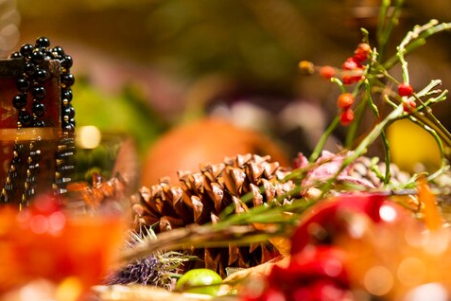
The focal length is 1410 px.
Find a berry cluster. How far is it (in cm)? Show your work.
Position in the image: (346, 69)
Edges: (302, 71), (368, 58)
Apparent size = sqrt((368 - 302)^2 + (71 - 58)^2) = 67 px
Actual size ≈ 3.6 cm
Depth = focal length * actual size / apparent size = 1410 * 3.6 / 67 = 75.8 cm
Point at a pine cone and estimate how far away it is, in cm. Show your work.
Position in the image: (211, 204)
Edges: (135, 218), (292, 187)
Apparent size = sqrt((292 - 135)^2 + (218 - 187)^2) = 160 px
Actual size ≈ 9.5 cm
Depth = focal length * actual size / apparent size = 1410 * 9.5 / 160 = 83.7 cm
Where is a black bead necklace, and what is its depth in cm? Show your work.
Position in the image: (37, 120)
Edges: (26, 203), (46, 39)
Apparent size = sqrt((46 - 26)^2 + (203 - 39)^2) = 165 px
Actual size ≈ 9.3 cm
Depth = focal length * actual size / apparent size = 1410 * 9.3 / 165 = 79.5 cm
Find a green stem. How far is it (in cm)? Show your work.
Position in the image: (365, 145)
Edges: (321, 190), (401, 105)
Apparent size = sqrt((401 - 321)^2 + (190 - 105)^2) = 117 px
Actual size ≈ 5.7 cm
Depth = focal length * actual size / apparent size = 1410 * 5.7 / 117 = 68.7 cm
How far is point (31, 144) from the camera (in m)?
0.636
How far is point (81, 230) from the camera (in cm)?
60.5
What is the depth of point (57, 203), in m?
0.620
